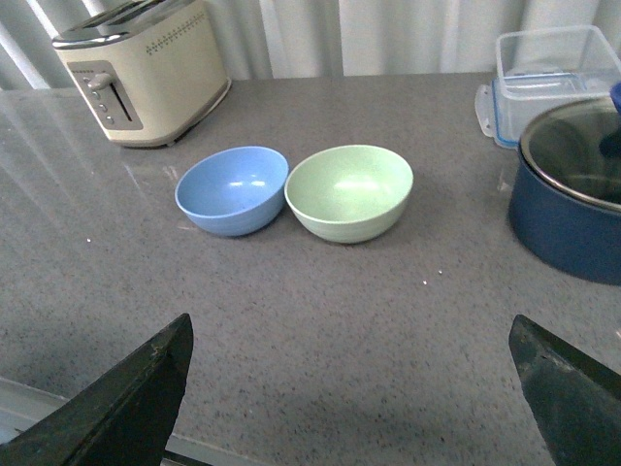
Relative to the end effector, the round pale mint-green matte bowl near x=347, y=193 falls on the right.
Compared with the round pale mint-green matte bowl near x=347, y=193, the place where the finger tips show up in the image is lower.
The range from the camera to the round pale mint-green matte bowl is 0.463 m.
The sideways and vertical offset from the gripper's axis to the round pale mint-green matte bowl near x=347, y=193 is 0.035 m to the right and 0.117 m down.
